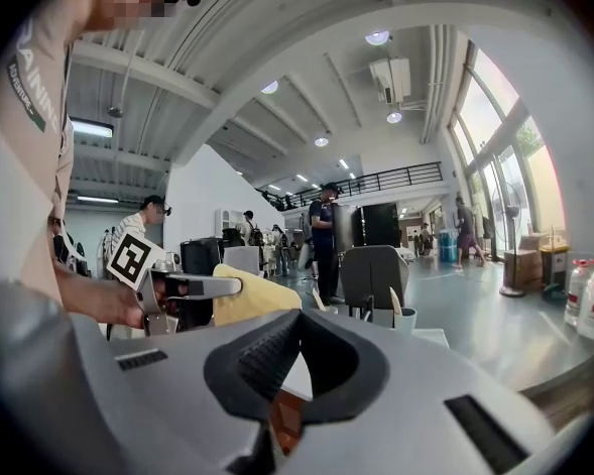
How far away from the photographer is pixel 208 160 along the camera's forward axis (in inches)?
124.05

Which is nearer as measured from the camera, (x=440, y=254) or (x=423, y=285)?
(x=423, y=285)

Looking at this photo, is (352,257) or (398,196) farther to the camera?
(398,196)

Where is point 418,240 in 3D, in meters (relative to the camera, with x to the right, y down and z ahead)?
(4.259, 0.125, 4.480)

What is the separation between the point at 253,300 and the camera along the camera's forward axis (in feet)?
0.72

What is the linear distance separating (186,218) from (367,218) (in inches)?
123.60

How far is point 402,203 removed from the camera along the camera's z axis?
499.8 centimetres

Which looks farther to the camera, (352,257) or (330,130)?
(330,130)

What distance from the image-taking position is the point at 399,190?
4830 millimetres

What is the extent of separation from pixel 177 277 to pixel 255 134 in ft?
21.28

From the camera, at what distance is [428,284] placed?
80.86 inches

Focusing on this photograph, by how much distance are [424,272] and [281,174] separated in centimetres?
649.7

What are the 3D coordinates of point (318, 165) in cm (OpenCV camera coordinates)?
(90.0, -307.6, 608.6)

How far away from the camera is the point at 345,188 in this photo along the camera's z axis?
6.11 meters

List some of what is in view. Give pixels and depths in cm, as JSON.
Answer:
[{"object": "cloth", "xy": [263, 297], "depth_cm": 22.4}]

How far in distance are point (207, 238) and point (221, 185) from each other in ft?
6.75

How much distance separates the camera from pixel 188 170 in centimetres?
259.7

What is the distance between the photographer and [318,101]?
4.18 meters
